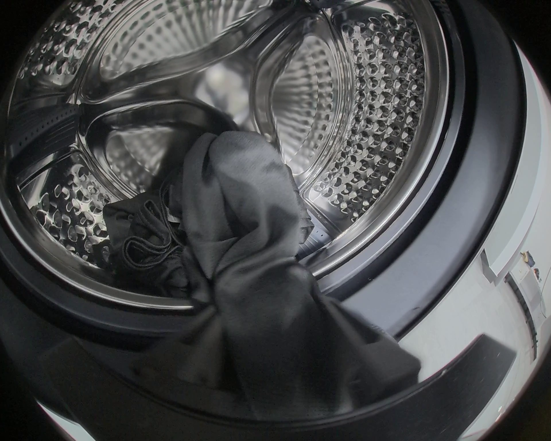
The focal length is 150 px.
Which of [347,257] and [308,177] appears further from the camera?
[308,177]

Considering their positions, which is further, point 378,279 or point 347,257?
point 347,257

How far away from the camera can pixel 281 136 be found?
238 millimetres

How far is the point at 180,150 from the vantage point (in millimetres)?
186

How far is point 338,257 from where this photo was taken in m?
0.122

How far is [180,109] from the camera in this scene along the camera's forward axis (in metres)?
0.152

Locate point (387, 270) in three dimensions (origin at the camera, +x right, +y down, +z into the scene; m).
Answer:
(0.088, 0.039, 0.096)

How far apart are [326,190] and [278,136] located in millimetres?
142

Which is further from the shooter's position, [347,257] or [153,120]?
[153,120]

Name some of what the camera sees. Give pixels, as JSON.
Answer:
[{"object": "dark garment", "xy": [252, 259]}, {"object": "drum", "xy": [372, 114]}, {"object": "door seal", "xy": [436, 242]}]

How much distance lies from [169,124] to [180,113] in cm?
2.2

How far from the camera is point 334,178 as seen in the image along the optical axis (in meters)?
0.281

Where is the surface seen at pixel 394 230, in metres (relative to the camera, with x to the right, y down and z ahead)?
(0.101, 0.009, 0.105)

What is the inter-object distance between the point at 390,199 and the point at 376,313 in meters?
0.102

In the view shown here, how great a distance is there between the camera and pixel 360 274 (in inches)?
4.02

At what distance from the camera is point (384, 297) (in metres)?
0.086

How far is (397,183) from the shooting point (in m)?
0.116

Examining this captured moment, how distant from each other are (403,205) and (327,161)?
8.42 inches
